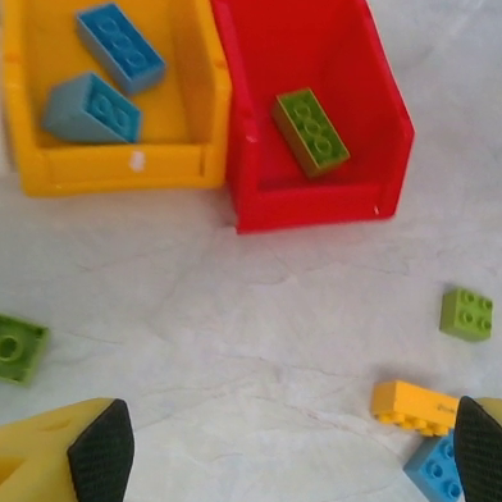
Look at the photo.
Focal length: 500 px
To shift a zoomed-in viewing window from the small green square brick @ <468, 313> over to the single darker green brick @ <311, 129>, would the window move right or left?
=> left
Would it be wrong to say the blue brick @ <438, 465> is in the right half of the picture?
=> no
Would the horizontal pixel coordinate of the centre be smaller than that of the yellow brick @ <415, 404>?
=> yes
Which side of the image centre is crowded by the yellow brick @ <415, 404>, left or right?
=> right
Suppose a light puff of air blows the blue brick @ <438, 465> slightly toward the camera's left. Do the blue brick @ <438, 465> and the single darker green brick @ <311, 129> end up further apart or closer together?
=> closer together
